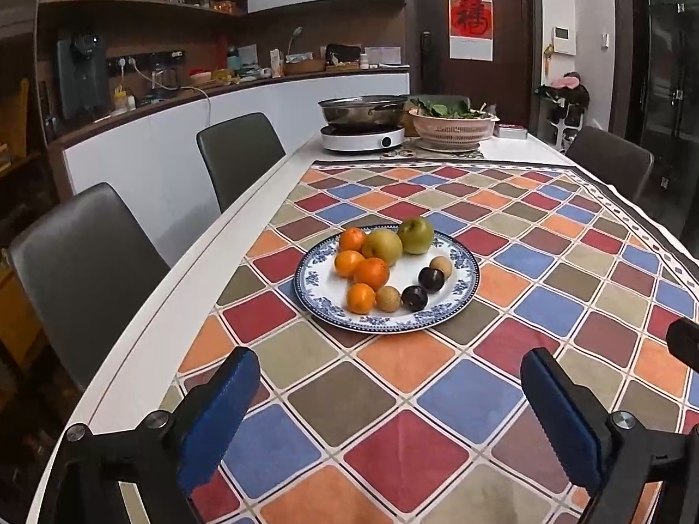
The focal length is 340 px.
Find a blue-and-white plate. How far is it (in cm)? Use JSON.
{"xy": [319, 289], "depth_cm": 37.2}
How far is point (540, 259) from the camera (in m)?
0.430
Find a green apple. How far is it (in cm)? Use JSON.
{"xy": [416, 232], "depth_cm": 41.7}
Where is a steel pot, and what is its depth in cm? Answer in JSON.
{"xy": [362, 112], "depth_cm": 83.8}
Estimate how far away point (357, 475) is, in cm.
19.9
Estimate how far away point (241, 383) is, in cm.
9.4
